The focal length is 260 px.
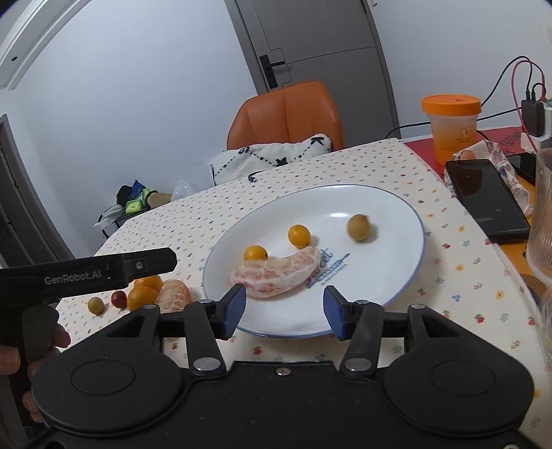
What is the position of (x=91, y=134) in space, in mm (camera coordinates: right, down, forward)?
(-1615, -786, 1615)

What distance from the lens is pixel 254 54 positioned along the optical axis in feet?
4.524

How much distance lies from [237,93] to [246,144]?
816 mm

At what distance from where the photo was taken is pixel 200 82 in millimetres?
1480

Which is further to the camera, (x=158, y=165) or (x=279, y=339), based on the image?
(x=158, y=165)

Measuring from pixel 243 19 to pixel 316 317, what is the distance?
70.21 inches

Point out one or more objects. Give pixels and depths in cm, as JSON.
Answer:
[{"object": "long peeled segment", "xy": [279, 273], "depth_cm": 22.7}, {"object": "white plate", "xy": [380, 214], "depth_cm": 25.4}, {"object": "brownish-green fruit", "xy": [359, 226], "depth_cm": 24.2}]

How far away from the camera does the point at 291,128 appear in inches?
36.88

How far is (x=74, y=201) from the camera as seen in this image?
194.0cm

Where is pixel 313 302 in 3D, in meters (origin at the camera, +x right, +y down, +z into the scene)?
(0.025, 0.063, 0.214)

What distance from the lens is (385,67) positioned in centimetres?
137.5

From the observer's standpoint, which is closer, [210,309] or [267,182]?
[210,309]

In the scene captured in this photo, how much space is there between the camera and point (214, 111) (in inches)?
62.87

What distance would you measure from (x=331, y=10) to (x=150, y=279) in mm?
1791

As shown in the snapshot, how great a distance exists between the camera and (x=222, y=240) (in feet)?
0.915

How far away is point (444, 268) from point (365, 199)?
4.57 inches

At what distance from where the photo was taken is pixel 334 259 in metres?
0.249

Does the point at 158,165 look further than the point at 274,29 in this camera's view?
Yes
